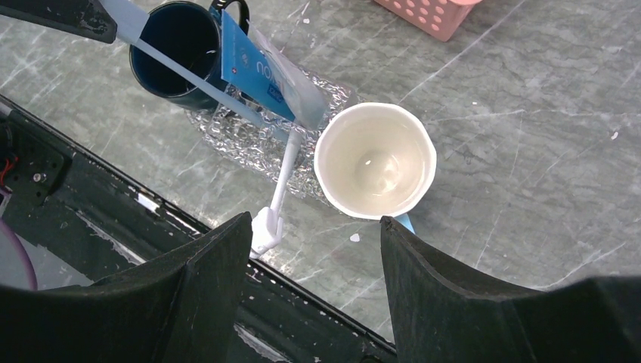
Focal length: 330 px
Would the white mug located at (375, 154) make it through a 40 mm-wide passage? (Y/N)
N
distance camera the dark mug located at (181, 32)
Approximately 326 mm.
